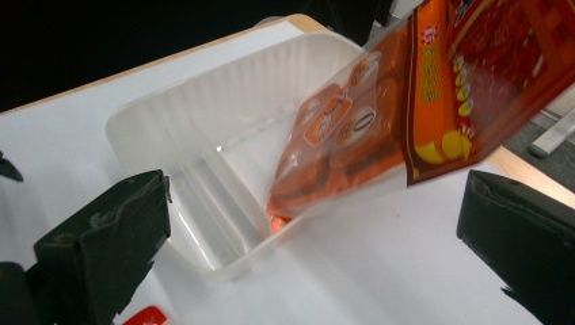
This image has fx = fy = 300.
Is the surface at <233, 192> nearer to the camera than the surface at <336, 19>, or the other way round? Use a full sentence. Checking the surface at <336, 19> against the surface at <233, 192>, the one with less depth is the surface at <233, 192>.
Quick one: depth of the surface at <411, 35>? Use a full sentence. The depth of the surface at <411, 35> is 8.6 inches.
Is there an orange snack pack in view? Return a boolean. true
